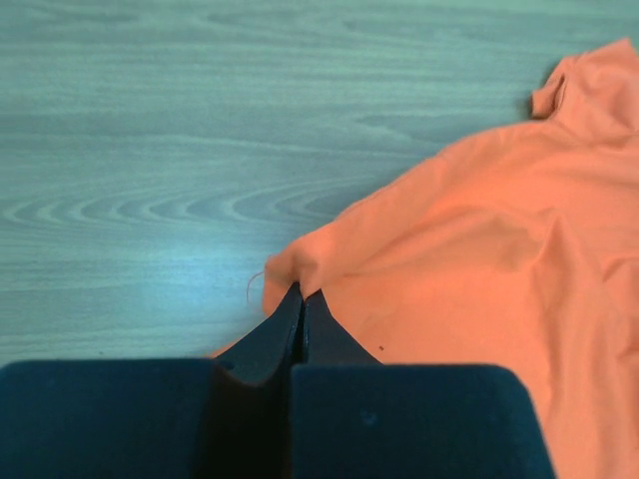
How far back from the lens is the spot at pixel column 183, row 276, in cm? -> 29.5 centimetres
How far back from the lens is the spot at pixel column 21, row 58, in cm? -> 30.1 centimetres
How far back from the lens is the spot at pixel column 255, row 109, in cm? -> 32.3 centimetres
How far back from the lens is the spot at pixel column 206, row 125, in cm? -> 31.5 centimetres
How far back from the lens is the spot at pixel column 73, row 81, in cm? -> 30.4 centimetres
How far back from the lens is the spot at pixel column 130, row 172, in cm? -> 30.1 centimetres
